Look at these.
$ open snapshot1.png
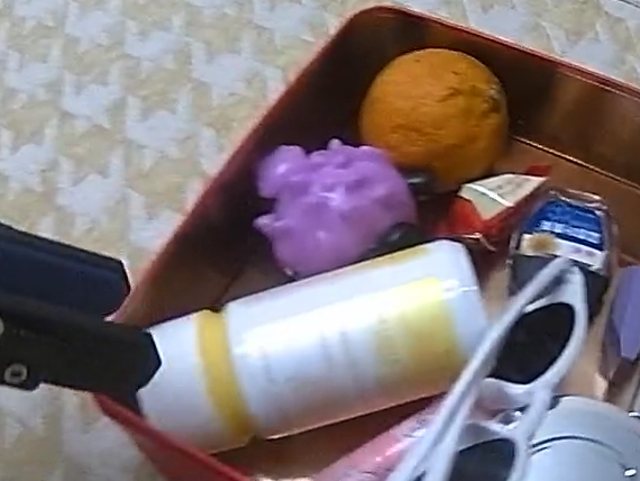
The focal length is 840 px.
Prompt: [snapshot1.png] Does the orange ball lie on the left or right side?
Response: right

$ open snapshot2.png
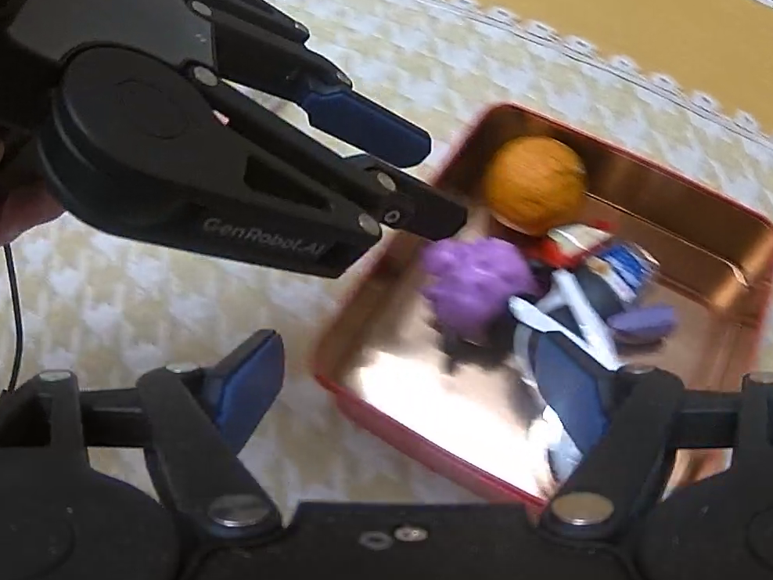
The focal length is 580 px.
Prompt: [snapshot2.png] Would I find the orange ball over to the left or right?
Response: right

